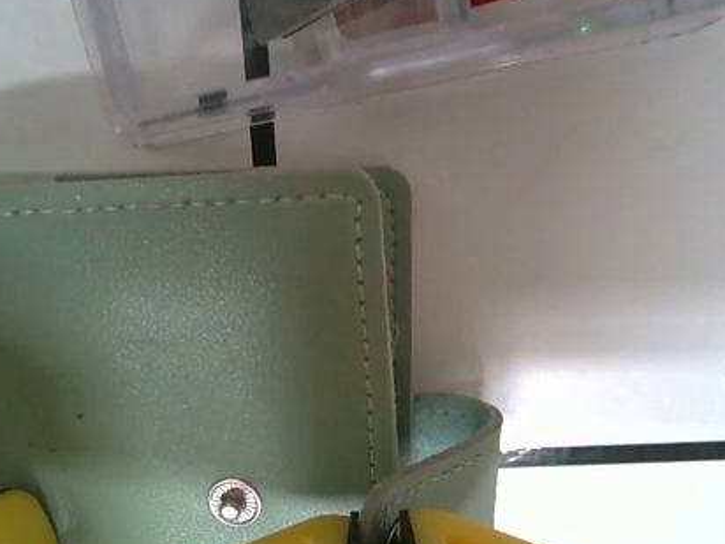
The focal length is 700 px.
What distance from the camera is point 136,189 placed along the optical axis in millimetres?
96

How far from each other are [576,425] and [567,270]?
0.03 meters

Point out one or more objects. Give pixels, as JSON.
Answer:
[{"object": "clear plastic box", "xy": [333, 58]}]

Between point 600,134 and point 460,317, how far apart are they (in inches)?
1.51

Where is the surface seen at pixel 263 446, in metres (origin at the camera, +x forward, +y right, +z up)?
(0.104, -0.015, -0.026)

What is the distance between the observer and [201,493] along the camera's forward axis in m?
0.11

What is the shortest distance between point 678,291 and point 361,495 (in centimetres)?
6.5

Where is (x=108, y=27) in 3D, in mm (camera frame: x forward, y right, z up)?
(110, -40, 38)

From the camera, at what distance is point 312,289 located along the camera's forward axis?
0.314 feet

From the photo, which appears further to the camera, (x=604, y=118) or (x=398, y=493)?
(x=604, y=118)

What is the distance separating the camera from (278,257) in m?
0.10

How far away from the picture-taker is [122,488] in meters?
0.11

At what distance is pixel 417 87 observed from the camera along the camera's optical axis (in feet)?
0.37

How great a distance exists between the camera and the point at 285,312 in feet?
0.32

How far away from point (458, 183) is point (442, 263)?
1.4 cm

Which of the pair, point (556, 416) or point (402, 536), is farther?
point (556, 416)

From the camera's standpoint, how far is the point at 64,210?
0.325ft
